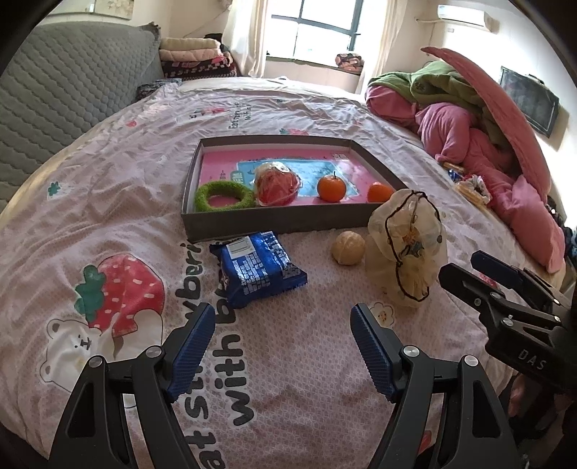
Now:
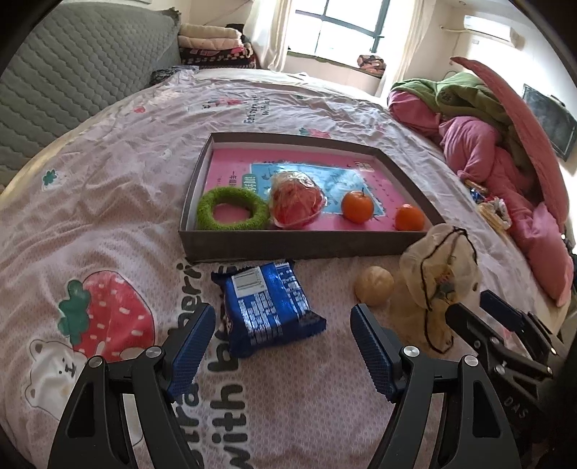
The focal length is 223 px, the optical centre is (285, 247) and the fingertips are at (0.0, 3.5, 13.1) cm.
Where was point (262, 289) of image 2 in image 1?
[251, 251]
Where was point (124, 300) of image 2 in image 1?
[137, 273]
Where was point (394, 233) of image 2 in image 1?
[363, 204]
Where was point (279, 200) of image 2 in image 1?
[261, 185]
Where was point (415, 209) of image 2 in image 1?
[385, 186]
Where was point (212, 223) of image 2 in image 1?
[208, 207]
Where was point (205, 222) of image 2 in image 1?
[202, 207]
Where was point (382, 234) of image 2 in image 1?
[352, 205]
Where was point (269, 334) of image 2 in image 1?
[258, 284]
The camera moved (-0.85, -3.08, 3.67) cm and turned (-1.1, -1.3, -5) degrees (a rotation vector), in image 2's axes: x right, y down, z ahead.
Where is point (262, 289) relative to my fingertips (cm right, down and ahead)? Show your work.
In image 1: (251, 251)
Lens distortion: small
Corrected for the turn = (251, 251) rotated by (1.1, 1.3, 5) degrees = (256, 244)
Disparity in y = 244 - 289 = -45 px
Pixels from centre = 244 - 247 = -3 px
Depth = (focal length · move down - pixels from centre · move ahead) / disparity = (223 · (-3.08) - (-3) · 3.67) / (-45) = (-686.84 - (-11.01)) / (-45) = -675.83 / (-45) = 15.0 cm
Right of the camera = (x - centre x) · depth / focal length = (262 - 285) · 15.0 / 223 = -1.5 cm
Down from the camera = (y - centre y) · depth / focal length = (289 - 247) · 15.0 / 223 = 2.8 cm
Offset = (right, down, depth) - fingertips = (-1.5, 2.8, 15.0) - (0.0, 3.5, 13.1) = (-1.5, -0.7, 1.9) cm
If I closed now, would that point be between the fingertips? no
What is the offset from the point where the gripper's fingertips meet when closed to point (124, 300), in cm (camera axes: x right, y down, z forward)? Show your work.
In image 1: (137, 273)
Lens distortion: too large to triangulate
Depth ≈ 13.1 cm
Right of the camera ≈ -11.9 cm
Down from the camera ≈ 3.9 cm
Offset = (right, down, depth) - fingertips = (-11.9, 3.9, 13.1) - (0.0, 3.5, 13.1) = (-11.9, 0.4, 0.0) cm
If I closed now, would that point be between the fingertips? no
